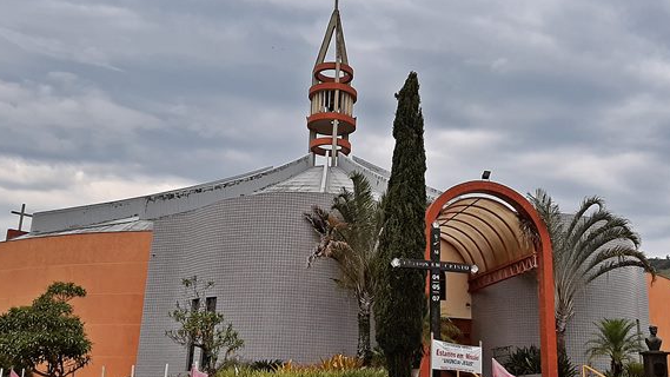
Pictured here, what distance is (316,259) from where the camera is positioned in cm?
2557

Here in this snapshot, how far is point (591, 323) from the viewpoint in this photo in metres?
25.8

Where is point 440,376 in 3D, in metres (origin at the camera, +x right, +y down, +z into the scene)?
(3.54, 6.27, 24.13)

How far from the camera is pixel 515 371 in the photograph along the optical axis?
81.6 ft

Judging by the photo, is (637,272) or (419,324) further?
(637,272)

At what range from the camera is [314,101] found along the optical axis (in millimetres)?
39434

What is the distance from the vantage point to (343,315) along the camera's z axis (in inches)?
1001

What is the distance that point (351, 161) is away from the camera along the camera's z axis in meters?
36.4

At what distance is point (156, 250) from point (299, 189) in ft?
20.9

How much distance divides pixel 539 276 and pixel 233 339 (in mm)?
10084

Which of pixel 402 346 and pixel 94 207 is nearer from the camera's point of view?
pixel 402 346

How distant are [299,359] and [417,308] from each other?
5917 mm

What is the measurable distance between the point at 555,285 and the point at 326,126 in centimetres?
1759

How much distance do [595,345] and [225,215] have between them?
14.2m

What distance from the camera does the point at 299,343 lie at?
24.7 m

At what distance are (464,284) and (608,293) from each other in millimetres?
5728

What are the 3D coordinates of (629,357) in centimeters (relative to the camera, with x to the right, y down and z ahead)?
(1021, 587, 2464)

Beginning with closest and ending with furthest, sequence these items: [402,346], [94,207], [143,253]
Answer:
1. [402,346]
2. [143,253]
3. [94,207]

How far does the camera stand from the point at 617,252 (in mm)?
24899

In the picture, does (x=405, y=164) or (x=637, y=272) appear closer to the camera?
(x=405, y=164)

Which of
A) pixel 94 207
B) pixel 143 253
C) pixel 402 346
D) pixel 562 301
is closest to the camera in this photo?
pixel 402 346

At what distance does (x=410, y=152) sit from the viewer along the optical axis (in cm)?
2170

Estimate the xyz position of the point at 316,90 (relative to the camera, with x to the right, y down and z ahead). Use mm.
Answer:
(-999, -5303, 39396)
